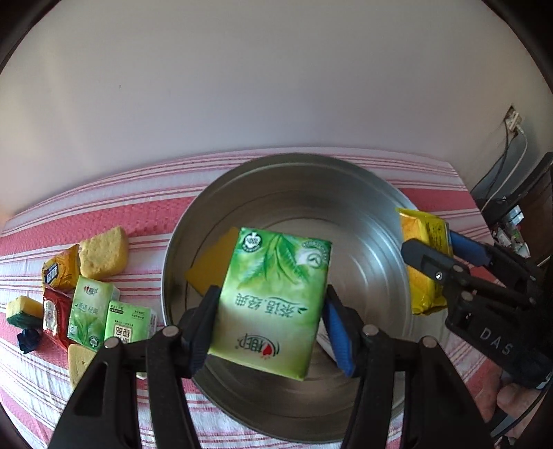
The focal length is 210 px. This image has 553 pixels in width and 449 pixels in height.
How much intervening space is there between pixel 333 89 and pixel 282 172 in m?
0.149

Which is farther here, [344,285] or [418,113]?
[418,113]

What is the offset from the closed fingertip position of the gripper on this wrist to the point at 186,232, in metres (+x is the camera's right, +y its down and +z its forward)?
(-0.074, -0.038, 0.047)

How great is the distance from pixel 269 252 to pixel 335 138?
11.30 inches

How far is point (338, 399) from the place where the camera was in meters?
0.153

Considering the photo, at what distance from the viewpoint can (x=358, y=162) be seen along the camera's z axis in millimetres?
323

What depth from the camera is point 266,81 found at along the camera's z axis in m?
0.211

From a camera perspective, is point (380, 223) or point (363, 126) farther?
point (363, 126)

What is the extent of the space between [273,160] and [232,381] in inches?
8.69

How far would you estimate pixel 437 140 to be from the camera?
0.327 m

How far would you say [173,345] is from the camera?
6.6 cm

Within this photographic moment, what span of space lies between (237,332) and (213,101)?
0.851 feet

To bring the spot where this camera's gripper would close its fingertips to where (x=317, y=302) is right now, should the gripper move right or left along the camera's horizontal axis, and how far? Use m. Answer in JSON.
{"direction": "right", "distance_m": 0.021}

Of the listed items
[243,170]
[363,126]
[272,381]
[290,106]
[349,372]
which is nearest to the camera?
[349,372]

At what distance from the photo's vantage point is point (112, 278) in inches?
7.63

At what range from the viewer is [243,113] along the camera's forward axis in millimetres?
248

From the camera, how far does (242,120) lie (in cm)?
25.9

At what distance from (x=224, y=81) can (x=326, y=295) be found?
251 millimetres

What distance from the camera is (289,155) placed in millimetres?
221

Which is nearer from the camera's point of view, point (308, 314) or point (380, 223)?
point (308, 314)

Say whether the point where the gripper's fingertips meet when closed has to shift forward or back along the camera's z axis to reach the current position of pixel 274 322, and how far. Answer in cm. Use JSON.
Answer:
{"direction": "back", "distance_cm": 4.3}

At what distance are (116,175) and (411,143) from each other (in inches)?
21.57

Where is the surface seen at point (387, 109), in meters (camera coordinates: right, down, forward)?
(0.190, -0.206, 0.263)

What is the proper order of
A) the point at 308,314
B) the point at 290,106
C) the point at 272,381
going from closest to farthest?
1. the point at 308,314
2. the point at 272,381
3. the point at 290,106

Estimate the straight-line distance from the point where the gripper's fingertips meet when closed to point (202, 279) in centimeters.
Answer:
7.1

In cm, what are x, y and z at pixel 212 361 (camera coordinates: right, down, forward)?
(-5.0, 10.9, 15.8)

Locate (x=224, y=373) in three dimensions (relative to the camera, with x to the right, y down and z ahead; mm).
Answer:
(-40, 119, 155)
